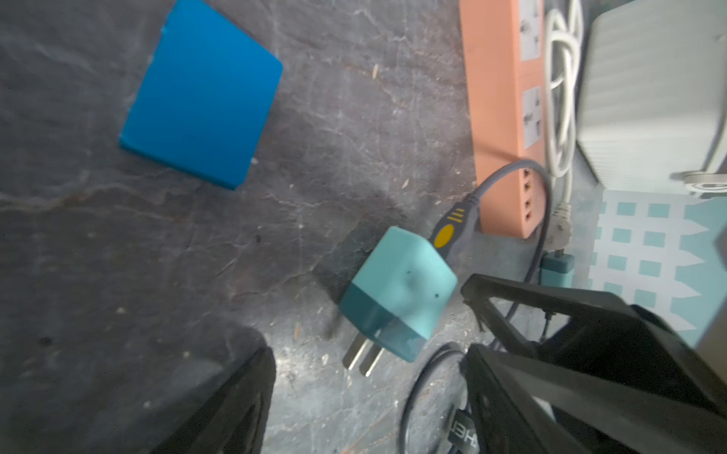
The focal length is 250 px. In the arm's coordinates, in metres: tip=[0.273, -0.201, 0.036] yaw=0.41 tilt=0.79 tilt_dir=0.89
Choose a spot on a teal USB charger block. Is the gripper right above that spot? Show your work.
Teal USB charger block: at (397, 295)
Going straight down, the gripper lands at: (329, 334)
Gap right in the image ≈ 0.017 m
Gap up in the image ≈ 0.021 m
Image right, in the arm's axes = (cos(yaw), sin(yaw)) = (cos(0.41), sin(0.41)) = (0.917, 0.399)
Image up, in the arm's axes = (-sin(yaw), cos(yaw)) = (-0.399, 0.917)
Move = gap right × image right + gap up × image up = 0.017 × (0.917, 0.399) + 0.021 × (-0.399, 0.917) = (0.007, 0.026) m
Target = tip + move = (0.273, -0.201) + (0.007, 0.026) = (0.280, -0.175) m
Length of the move = √(0.007² + 0.026²) = 0.027 m
Lined up (within 0.02 m)? 0.027 ≥ 0.02, so no
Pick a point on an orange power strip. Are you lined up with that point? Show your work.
Orange power strip: at (503, 25)
Going straight down, the gripper lands at: (329, 334)
Gap right in the image ≈ 0.101 m
Gap up in the image ≈ 0.145 m
Image right, in the arm's axes = (cos(yaw), sin(yaw)) = (cos(0.41), sin(0.41)) = (0.917, 0.399)
Image up, in the arm's axes = (-sin(yaw), cos(yaw)) = (-0.399, 0.917)
Move = gap right × image right + gap up × image up = 0.101 × (0.917, 0.399) + 0.145 × (-0.399, 0.917) = (0.035, 0.173) m
Target = tip + move = (0.273, -0.201) + (0.035, 0.173) = (0.308, -0.028) m
Length of the move = √(0.035² + 0.173²) = 0.177 m
Lined up (within 0.02 m)? 0.177 ≥ 0.02, so no
